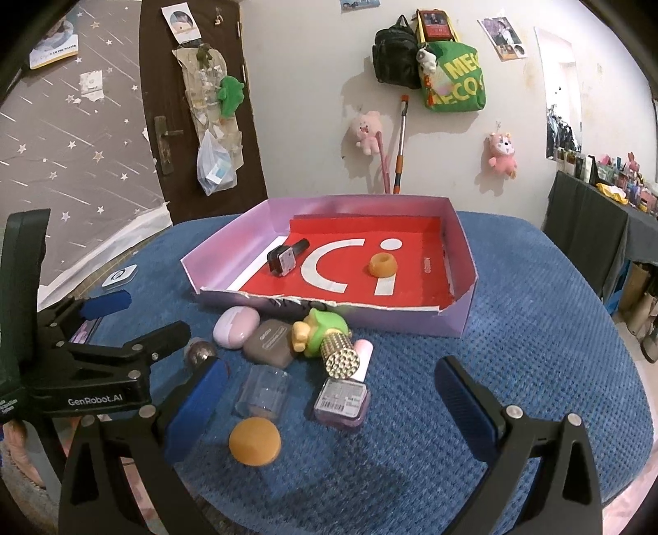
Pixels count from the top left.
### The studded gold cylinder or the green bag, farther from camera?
the green bag

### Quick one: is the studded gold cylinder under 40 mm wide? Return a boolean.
true

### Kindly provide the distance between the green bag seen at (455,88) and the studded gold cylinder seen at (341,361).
1290 mm

